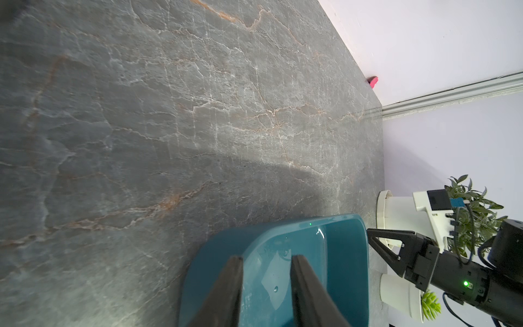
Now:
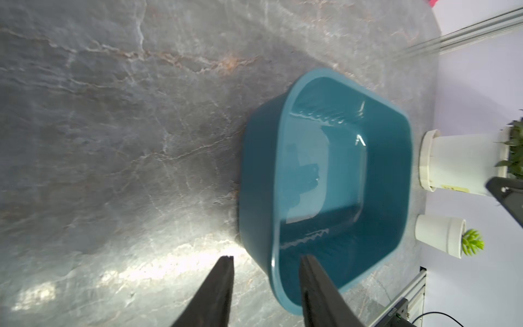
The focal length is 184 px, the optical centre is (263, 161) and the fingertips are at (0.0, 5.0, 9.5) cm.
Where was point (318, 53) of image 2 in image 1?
[272, 158]
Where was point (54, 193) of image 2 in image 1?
out of view
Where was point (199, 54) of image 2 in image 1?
[130, 206]
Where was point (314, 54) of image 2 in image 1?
[269, 160]
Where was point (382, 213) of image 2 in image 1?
[345, 301]
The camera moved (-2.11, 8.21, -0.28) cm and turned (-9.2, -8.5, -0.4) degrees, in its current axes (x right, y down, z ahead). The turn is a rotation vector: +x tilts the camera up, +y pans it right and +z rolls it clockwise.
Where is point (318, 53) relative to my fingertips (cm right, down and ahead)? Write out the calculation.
Match in image 1: (272, 158)
Lens distortion: small, but non-square pixels can throw off triangulation
Estimated depth ≈ 22.1 cm
Right of the camera ≈ 6.6 cm
Down from the camera ≈ -12.2 cm
Offset = (right, down, depth) - fingertips = (6.6, -12.2, 22.1) - (0.0, 5.0, 9.5) = (6.6, -17.2, 12.6) cm
Between the fingers? no
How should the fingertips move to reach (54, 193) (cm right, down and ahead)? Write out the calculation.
Match in image 1: out of view, so can't triangulate
Estimated depth ≈ 9.9 cm
Right of the camera = (x - centre x) * depth / focal length = (54 - 263) * 9.9 / 184 = -11.2 cm
Down from the camera = (y - centre y) * depth / focal length = (193 - 161) * 9.9 / 184 = 1.7 cm
Offset = (right, down, depth) - fingertips = (-11.2, 1.7, 9.9) - (0.0, 5.0, 9.5) = (-11.2, -3.3, 0.4) cm
Between the fingers? no
